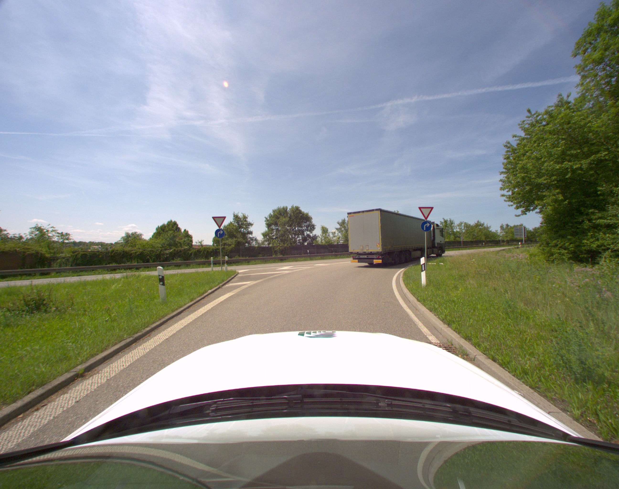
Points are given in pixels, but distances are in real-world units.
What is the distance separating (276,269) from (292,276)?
16.6 ft

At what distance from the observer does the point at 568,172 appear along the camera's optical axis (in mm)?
11138

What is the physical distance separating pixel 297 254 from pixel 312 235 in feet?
45.2

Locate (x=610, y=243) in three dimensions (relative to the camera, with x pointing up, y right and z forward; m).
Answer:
(-0.02, 13.03, 10.19)

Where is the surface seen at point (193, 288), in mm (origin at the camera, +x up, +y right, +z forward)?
(-1423, -3854, 7392)

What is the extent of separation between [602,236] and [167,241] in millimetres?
36070

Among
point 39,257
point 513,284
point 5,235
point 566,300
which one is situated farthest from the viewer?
point 5,235

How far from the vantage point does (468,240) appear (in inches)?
2453

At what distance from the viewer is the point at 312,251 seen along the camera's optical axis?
31.6 meters

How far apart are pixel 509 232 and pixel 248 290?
328 feet

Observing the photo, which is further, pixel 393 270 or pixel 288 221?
pixel 288 221

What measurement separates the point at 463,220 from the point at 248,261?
56654 mm

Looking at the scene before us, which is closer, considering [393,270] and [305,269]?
[393,270]

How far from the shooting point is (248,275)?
13.1 metres

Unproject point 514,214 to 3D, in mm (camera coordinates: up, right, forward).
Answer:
(1672, 11985, 13795)

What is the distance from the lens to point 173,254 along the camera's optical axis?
2352cm

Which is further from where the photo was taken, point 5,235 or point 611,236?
point 5,235

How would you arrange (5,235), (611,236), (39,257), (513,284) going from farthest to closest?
(5,235)
(39,257)
(611,236)
(513,284)

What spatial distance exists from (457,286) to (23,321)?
1067 centimetres

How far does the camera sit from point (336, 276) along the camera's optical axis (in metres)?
11.7

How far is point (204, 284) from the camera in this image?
8.47 metres

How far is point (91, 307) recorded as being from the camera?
5.29 meters

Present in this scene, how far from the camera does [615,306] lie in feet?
11.6
